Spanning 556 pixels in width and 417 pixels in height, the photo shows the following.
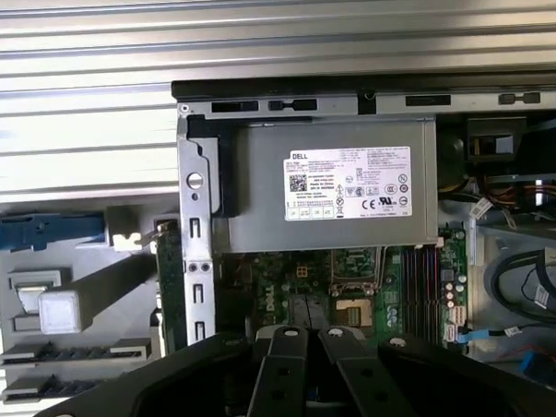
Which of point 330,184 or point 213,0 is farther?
point 213,0

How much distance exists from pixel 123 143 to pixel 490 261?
0.404 meters

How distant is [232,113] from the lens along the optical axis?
21.0 cm

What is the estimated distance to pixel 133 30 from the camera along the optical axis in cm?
36.8

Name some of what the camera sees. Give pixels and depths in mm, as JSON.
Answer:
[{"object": "ram", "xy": [170, 279], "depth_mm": 313}]

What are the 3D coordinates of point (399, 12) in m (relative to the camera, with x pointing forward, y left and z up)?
(0.366, -0.123, 0.198)

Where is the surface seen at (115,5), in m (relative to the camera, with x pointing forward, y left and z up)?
(0.367, 0.164, 0.205)

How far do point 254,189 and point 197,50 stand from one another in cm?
22.0

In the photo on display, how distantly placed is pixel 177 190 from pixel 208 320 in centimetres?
19.6

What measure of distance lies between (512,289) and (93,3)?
528 millimetres

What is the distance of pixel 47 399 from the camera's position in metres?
0.364

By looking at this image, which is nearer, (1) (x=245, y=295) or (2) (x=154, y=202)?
(1) (x=245, y=295)

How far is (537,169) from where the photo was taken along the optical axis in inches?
10.41

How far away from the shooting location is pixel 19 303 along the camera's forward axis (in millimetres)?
372

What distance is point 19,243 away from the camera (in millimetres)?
229

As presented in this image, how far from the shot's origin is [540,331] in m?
0.386

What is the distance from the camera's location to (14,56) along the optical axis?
1.215 ft

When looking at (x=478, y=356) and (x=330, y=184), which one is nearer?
(x=330, y=184)
